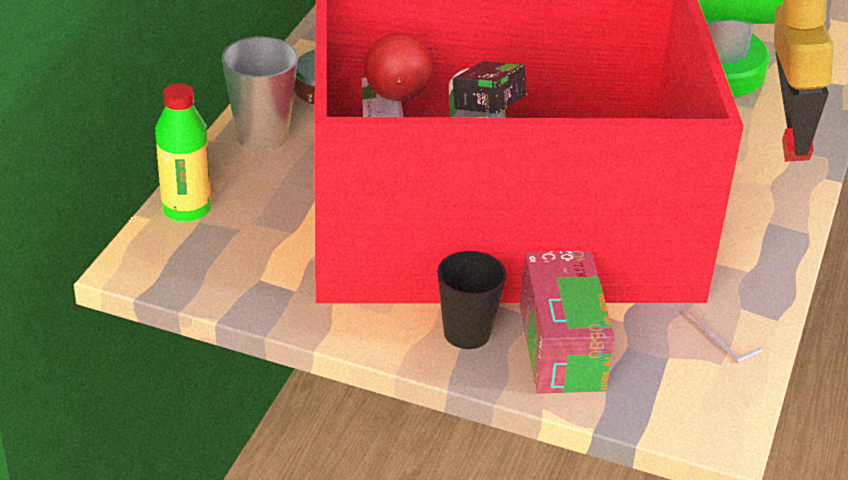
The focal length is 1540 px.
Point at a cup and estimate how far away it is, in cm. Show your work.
Position in the image: (260, 95)
Edges: (260, 37), (260, 150)
Size in pixels = 150 − 37 = 113 px
Actual size ≈ 12.7 cm
Distance = focal length × actual size ÷ size in pixels = 1540 × 12.7 ÷ 113 = 173.1 cm
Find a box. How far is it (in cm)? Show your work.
Position in the image: (565, 322)
Edges: (553, 252), (580, 391)
Size in pixels = √((580 − 553)² + (391 − 252)²) = 142 px
Actual size ≈ 14.2 cm
Distance = focal length × actual size ÷ size in pixels = 1540 × 14.2 ÷ 142 = 154.0 cm
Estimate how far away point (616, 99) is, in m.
1.765
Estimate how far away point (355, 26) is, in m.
1.687
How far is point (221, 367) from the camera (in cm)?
236.0
